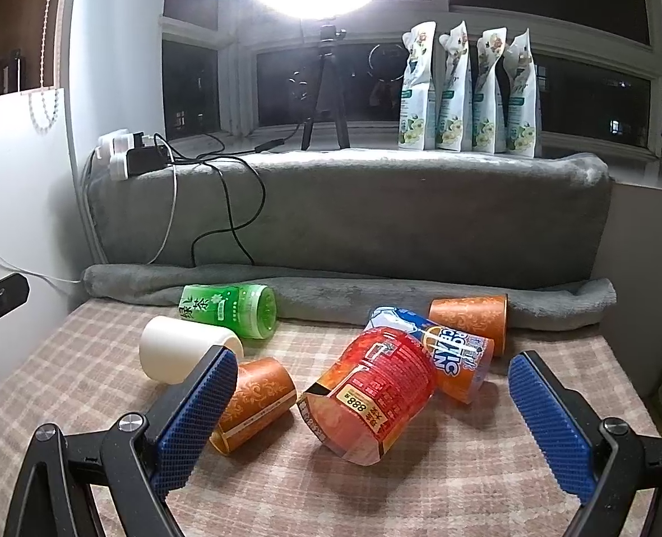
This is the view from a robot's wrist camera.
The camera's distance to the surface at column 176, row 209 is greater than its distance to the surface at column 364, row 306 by 64 millimetres.
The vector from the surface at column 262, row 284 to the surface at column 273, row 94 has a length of 943 millimetres.
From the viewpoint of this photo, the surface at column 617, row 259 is 358 millimetres away.
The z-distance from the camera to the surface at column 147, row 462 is 65 millimetres.
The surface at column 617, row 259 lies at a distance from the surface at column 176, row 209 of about 643 millimetres.
